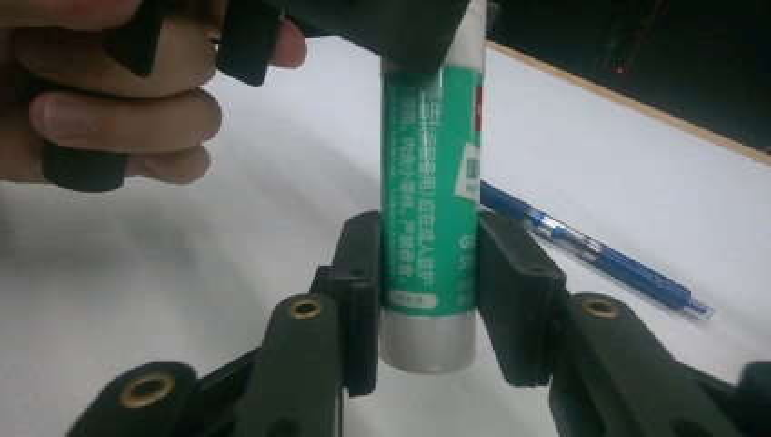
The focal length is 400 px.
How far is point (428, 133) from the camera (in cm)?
7.8
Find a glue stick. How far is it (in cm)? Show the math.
Pixel: (431, 102)
Opposite edges: (382, 184), (478, 187)
Size in the image = √((478 − 382)² + (187 − 184)²) = 96 px
True size ≈ 2.0 cm
Distance from the camera = focal length × true size ÷ size in the image = 400 × 2.0 ÷ 96 = 8.3 cm
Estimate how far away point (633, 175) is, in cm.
29.4
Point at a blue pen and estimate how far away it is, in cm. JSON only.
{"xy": [611, 261], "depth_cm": 20.3}
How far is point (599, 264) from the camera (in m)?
0.207
